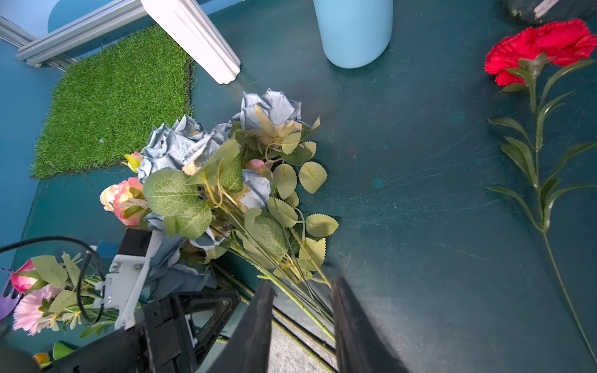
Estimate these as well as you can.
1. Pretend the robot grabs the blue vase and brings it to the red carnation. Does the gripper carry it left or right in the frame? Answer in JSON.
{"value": "right"}
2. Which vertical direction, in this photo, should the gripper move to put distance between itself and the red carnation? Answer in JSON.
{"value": "down"}
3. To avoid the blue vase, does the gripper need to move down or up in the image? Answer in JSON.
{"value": "down"}
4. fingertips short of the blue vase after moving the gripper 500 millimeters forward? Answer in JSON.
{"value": false}
